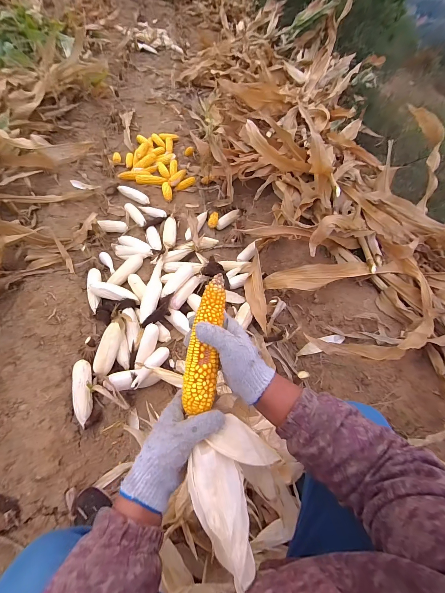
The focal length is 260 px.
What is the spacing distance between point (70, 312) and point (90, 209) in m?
0.65

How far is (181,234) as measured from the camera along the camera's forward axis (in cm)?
130.2

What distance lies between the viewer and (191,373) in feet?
1.23

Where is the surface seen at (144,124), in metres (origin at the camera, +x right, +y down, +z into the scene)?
(-0.631, -1.397, 2.088)

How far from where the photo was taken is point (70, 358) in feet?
2.94

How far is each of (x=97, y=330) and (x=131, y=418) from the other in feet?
1.16

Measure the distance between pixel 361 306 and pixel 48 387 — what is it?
1.17 meters

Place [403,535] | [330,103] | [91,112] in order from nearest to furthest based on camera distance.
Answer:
[403,535] < [91,112] < [330,103]

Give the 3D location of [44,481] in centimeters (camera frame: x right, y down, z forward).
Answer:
(-47.7, 49.4, 68.9)

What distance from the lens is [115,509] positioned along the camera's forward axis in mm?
302

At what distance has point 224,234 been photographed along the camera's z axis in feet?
4.63

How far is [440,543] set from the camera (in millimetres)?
206

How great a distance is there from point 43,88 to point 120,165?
2.274 feet

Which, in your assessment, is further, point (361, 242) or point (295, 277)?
point (361, 242)

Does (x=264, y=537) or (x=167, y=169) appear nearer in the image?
(x=264, y=537)

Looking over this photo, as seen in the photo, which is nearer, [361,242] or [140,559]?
[140,559]

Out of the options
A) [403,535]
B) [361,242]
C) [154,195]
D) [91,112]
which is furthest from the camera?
[91,112]

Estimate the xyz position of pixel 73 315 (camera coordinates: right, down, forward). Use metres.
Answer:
(-0.568, 0.074, 0.980)

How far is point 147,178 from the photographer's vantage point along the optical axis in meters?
1.55

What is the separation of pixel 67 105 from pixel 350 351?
8.246 feet

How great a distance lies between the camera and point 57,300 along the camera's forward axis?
100.1cm

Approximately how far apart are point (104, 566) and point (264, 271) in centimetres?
109.5

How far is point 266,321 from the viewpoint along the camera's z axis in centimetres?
97.2
